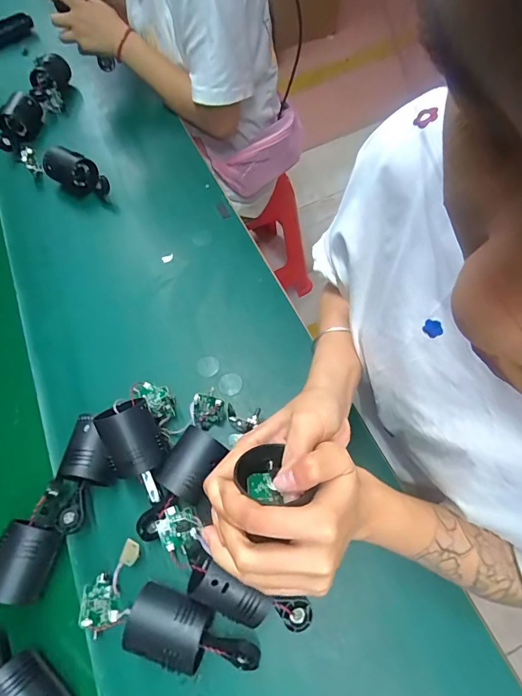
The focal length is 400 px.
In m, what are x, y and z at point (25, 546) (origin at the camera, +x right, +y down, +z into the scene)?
(-0.228, 0.192, 0.386)

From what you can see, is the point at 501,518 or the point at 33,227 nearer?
the point at 501,518

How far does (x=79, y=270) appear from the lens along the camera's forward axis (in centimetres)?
59.2

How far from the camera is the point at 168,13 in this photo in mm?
636

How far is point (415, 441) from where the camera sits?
1.130ft

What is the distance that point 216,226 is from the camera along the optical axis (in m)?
0.62

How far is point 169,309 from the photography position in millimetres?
551

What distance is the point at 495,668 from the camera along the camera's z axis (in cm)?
37.2

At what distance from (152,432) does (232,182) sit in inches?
25.98

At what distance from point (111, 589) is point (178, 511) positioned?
0.316ft

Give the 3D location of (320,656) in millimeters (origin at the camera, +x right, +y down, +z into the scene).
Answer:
(62, 322, 416)

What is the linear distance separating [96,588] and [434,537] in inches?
12.47

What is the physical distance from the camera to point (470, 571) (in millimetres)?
330

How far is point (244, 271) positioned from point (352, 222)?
304 millimetres

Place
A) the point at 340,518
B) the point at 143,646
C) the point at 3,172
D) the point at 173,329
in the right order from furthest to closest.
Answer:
1. the point at 3,172
2. the point at 173,329
3. the point at 143,646
4. the point at 340,518

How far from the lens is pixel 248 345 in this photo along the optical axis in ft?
1.73

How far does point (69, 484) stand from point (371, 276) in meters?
0.39

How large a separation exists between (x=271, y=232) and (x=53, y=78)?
865 mm

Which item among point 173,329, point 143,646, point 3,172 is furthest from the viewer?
point 3,172

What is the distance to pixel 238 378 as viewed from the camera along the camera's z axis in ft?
1.63

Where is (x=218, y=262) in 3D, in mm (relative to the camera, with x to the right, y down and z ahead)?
(-63, -126, 589)

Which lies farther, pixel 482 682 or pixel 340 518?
pixel 482 682
